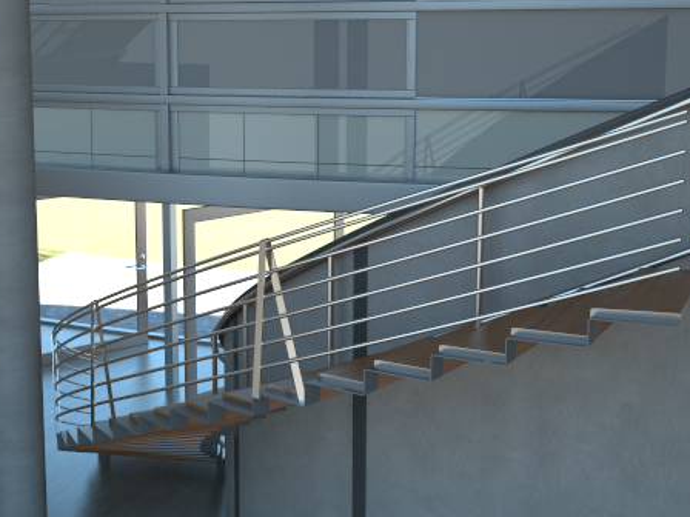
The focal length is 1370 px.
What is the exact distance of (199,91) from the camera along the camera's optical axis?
13146 mm

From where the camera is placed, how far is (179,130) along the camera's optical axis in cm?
1331

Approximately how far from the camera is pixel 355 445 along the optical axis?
8.27 meters

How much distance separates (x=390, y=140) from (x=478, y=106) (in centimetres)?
87

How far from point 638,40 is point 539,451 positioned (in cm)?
564

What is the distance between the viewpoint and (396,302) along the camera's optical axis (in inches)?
310

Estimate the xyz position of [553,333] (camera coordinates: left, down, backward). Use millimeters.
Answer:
(-891, 321, -6031)

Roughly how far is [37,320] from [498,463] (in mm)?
3792

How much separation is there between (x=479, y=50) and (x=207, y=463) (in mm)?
4383

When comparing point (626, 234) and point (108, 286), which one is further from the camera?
point (108, 286)

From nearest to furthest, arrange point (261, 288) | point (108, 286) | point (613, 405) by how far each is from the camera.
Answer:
point (261, 288)
point (613, 405)
point (108, 286)

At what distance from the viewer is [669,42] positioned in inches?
473

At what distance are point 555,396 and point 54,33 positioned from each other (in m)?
8.07

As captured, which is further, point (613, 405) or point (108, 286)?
point (108, 286)

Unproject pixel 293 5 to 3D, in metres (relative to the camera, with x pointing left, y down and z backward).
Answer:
(0.48, -2.35, -12.65)

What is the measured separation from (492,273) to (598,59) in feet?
17.2

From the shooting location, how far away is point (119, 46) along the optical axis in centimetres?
1339

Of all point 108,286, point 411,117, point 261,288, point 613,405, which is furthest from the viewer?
point 108,286

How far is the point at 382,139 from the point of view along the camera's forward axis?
1271 centimetres

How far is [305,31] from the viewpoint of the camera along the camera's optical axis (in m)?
12.7

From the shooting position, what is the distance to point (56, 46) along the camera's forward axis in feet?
44.8

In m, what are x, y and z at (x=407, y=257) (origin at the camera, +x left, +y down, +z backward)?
(-0.27, 0.00, -6.17)

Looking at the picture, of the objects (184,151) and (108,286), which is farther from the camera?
(108,286)
